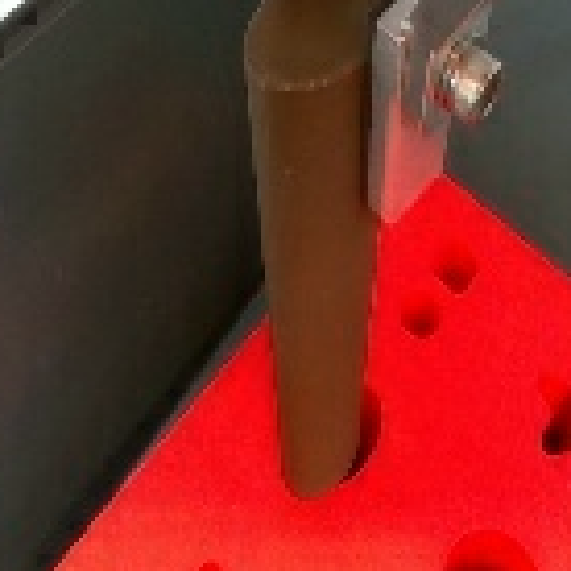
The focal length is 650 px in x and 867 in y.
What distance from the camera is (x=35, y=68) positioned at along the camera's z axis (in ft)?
0.712

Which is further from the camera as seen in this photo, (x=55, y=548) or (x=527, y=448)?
(x=55, y=548)

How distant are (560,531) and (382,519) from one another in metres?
0.064

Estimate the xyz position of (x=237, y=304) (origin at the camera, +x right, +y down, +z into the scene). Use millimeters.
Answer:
(-24, 7, 329)

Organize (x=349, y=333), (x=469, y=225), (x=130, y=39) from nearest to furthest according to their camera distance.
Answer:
(x=349, y=333) < (x=130, y=39) < (x=469, y=225)

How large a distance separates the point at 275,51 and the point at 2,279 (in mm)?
149

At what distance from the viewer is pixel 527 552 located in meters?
0.225

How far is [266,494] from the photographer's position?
9.38 inches

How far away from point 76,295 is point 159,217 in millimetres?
43

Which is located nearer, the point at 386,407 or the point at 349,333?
the point at 349,333

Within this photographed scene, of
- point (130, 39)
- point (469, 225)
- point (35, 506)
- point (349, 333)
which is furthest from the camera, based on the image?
point (469, 225)

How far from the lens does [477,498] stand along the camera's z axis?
23.5 cm

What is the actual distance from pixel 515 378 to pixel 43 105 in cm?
19.2

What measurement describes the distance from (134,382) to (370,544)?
11.7cm

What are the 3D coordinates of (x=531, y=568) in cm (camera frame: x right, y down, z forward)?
(8.7, 7.5, 22.6)

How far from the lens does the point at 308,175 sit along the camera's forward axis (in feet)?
0.415

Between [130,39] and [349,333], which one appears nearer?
[349,333]

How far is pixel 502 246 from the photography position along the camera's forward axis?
283 millimetres

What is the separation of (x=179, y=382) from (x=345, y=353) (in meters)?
0.148

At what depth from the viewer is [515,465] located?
0.240 m

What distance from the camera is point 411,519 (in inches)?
9.14

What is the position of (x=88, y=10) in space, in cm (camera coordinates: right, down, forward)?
(-6.8, -7.2, 22.5)

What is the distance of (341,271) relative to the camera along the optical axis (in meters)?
0.149
